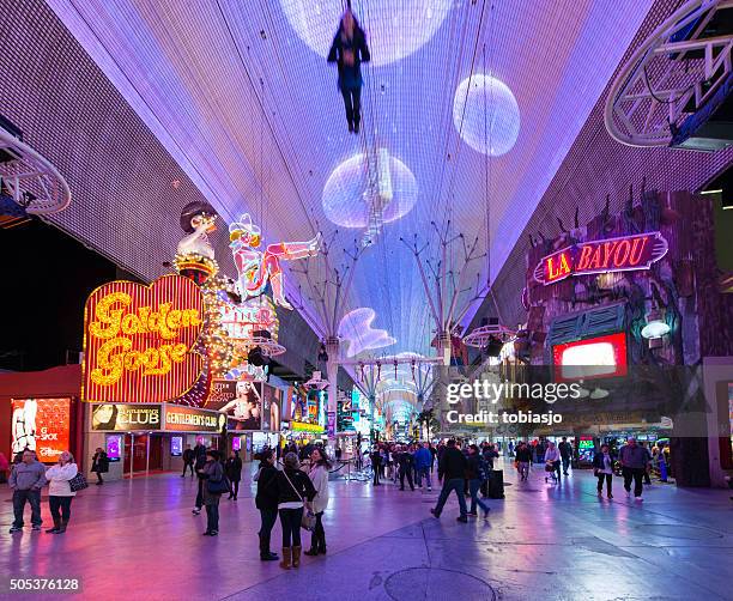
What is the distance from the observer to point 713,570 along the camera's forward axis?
8.09m

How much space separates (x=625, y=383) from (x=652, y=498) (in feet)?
32.7

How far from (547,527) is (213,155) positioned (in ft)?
89.9

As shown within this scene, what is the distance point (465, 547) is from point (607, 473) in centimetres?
1027

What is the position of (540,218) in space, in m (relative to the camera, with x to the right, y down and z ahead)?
(9.71, -4.57, 38.34)

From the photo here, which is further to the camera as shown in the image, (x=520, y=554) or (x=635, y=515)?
(x=635, y=515)

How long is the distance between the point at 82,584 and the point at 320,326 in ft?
186

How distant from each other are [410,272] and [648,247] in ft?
158

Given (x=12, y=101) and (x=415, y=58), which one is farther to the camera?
(x=415, y=58)

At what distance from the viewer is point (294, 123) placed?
37594mm

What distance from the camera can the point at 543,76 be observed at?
31.6m

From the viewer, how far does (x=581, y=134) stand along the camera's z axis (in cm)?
2919

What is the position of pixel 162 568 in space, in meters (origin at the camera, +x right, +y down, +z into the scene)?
(-2.48, 3.25, 8.36)

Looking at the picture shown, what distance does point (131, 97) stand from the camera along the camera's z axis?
25.7m

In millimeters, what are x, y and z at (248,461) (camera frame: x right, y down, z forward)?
(-8160, 11143, 47594)

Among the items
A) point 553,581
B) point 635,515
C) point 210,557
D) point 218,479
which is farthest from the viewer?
point 635,515

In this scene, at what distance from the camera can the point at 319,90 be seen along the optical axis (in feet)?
116

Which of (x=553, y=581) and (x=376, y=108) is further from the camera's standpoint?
(x=376, y=108)

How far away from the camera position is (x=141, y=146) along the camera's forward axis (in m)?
27.8

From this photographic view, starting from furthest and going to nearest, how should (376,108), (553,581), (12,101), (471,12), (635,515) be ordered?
(376,108) > (471,12) > (12,101) > (635,515) > (553,581)

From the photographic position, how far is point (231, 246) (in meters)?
33.2

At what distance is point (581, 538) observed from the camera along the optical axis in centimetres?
1069

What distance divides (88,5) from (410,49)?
17173mm
